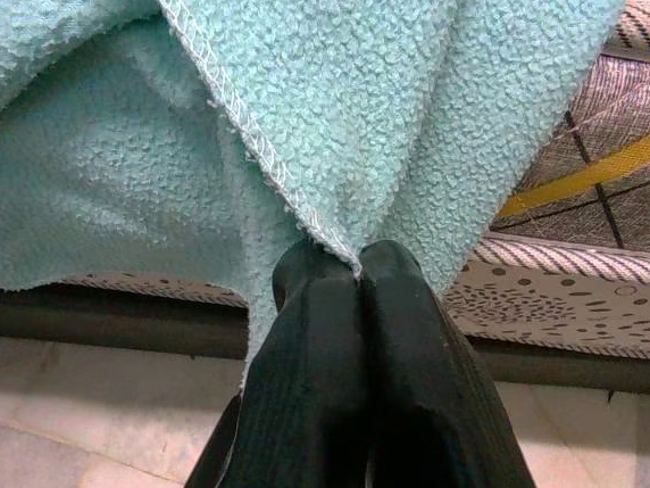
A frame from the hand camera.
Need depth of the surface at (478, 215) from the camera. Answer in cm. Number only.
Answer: 12.2
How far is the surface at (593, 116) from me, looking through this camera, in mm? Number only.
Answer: 106
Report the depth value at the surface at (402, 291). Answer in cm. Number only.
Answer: 7.1
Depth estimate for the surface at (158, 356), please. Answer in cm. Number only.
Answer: 49.4
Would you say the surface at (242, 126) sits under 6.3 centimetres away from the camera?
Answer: no
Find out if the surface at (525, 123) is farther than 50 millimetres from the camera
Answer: yes
